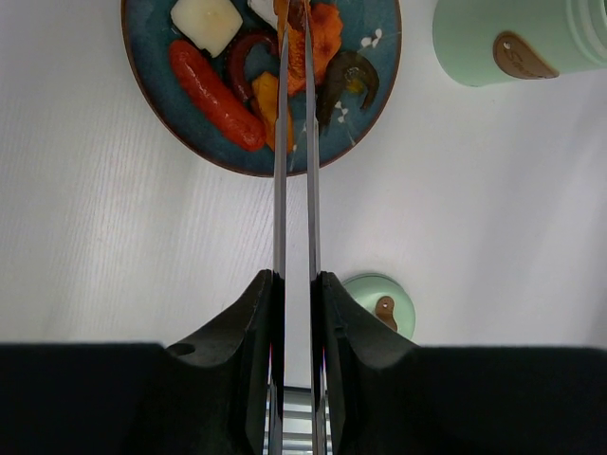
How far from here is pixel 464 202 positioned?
0.401 meters

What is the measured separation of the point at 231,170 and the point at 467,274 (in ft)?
0.978

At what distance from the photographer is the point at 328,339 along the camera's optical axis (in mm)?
98

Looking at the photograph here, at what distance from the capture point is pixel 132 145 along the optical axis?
0.302 metres

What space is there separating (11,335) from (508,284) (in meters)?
0.523

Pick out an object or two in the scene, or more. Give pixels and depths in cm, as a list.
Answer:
- dark blue plate (161, 85): 27.3 cm
- white chunk (207, 21): 26.2 cm
- red sausage (213, 95): 27.4 cm

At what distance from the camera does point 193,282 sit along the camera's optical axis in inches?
13.66

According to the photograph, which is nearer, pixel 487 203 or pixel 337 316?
pixel 337 316

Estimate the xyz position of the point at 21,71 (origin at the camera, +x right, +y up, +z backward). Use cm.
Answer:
(-20.9, 11.7, -26.9)

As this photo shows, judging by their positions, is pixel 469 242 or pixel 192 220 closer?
pixel 192 220

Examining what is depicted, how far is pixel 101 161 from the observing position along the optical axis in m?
0.299

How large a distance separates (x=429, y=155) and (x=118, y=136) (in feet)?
0.947

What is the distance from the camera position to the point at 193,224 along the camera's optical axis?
332 millimetres

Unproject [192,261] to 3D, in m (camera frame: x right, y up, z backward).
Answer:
(-0.104, -0.028, -0.341)

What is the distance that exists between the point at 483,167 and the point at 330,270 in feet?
0.654

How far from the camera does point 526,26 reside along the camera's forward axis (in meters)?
0.253

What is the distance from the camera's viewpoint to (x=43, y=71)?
27.2 cm

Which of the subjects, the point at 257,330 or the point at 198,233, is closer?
the point at 257,330
